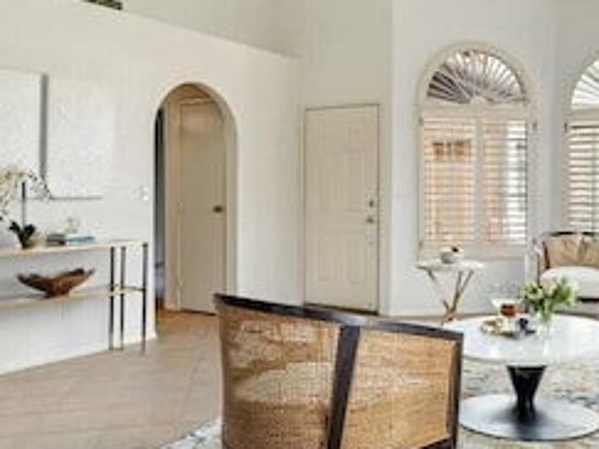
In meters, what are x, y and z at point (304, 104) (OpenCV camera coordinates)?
(0.08, -1.17, 7.23)

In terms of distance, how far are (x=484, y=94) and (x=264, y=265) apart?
2.61 m

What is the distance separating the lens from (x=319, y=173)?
282 inches

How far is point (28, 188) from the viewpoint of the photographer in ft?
17.1

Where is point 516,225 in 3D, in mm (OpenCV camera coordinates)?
(2096, 12, 6912)

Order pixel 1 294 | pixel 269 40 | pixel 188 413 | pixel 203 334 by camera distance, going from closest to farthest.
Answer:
pixel 188 413 → pixel 1 294 → pixel 203 334 → pixel 269 40

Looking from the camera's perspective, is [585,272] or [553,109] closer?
[585,272]

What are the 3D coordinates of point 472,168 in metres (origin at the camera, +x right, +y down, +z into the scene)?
(1.65, -0.53, 6.85)

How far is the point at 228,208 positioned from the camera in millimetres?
6846

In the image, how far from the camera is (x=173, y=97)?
24.3ft

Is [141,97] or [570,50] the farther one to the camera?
[570,50]

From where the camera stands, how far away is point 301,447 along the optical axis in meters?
2.61

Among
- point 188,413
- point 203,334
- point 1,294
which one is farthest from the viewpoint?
point 203,334

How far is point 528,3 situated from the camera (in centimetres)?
694

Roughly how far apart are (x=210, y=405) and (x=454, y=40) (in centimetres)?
409

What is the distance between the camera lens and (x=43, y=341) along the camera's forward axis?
5.49m

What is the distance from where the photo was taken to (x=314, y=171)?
7193 mm

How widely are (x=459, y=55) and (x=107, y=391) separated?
4.19m

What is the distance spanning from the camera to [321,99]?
7.12 metres

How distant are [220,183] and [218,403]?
9.79ft

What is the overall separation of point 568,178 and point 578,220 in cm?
42

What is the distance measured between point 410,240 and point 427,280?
0.42 m

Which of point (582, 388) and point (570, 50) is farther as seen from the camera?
point (570, 50)
